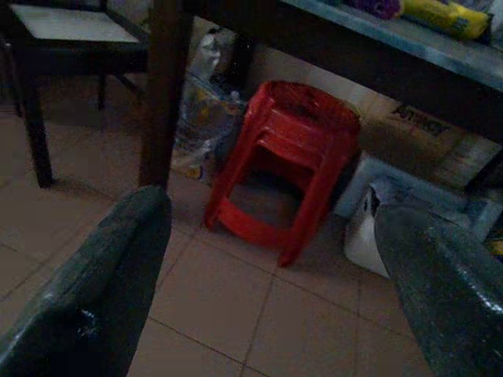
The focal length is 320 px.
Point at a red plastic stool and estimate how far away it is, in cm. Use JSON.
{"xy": [299, 133], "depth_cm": 74.9}
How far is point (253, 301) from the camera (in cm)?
87.6
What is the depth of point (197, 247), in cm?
95.0
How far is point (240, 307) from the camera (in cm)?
85.2
